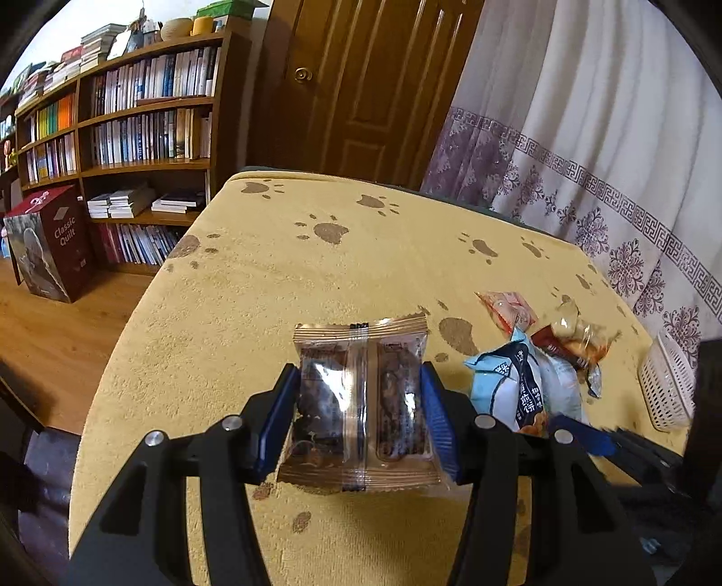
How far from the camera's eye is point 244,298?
0.686 ft

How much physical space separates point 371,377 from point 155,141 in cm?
127.1

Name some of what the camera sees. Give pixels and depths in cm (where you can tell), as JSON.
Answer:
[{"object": "red-orange packet", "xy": [508, 309], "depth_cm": 24.3}, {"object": "crinkly clear packet", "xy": [576, 338]}, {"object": "wooden door", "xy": [361, 81], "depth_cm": 88.1}, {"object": "white basket", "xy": [668, 392]}, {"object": "light blue packet", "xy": [519, 388], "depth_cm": 15.9}, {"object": "yellow paw-print tablecloth", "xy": [280, 280], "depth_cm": 23.3}]

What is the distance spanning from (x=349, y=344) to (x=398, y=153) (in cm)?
120.0

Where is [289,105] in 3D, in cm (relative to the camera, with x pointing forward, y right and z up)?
(92.7, -29.0, 80.3)

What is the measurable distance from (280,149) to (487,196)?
868 mm

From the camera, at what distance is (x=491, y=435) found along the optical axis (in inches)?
2.61

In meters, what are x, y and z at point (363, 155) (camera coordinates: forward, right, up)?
(1.109, 0.021, 0.628)

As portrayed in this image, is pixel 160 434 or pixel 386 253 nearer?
pixel 160 434

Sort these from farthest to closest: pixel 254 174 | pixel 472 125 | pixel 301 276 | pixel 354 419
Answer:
1. pixel 472 125
2. pixel 254 174
3. pixel 301 276
4. pixel 354 419

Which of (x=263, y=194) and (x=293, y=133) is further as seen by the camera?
(x=293, y=133)

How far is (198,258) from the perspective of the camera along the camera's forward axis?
0.23 meters

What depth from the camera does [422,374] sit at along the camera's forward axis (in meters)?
0.11

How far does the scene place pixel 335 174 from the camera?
1.16 m

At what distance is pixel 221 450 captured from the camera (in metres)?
0.06

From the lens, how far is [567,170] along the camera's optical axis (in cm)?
51.0

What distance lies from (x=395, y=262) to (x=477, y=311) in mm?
100

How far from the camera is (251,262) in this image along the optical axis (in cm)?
24.2
